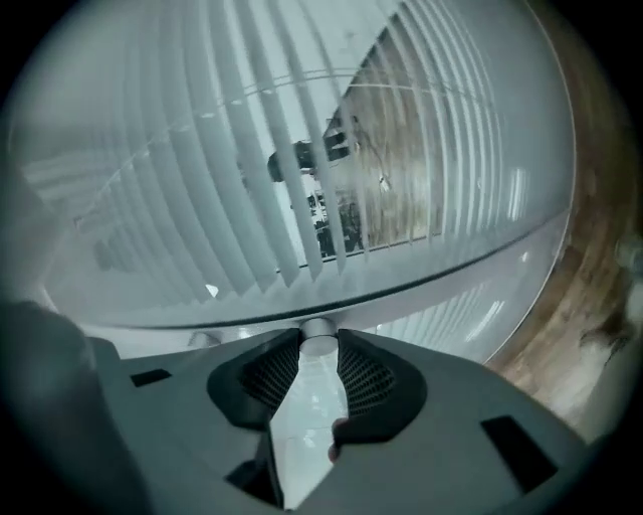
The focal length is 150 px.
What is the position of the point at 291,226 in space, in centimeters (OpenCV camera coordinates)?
(-1.7, -1.6, 8.4)

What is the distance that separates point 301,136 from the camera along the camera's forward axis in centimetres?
6.1

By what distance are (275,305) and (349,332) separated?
0.055 m

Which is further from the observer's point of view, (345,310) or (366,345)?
(345,310)

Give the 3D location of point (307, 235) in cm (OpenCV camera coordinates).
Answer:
(-0.8, -1.1, 8.7)

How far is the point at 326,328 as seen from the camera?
105 mm

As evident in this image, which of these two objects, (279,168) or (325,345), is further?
(325,345)

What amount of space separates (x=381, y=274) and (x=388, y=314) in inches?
1.52

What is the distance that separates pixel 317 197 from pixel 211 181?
0.189ft

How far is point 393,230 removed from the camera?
0.313 feet

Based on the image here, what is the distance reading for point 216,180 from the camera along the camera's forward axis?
65mm

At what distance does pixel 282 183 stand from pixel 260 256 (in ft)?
0.151

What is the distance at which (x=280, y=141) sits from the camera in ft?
0.197

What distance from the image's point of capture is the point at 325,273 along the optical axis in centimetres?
9.9

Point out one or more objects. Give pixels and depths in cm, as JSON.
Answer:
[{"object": "small round silver knob", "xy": [318, 330], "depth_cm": 10.3}]

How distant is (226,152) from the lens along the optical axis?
59 mm

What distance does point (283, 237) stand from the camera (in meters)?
0.086
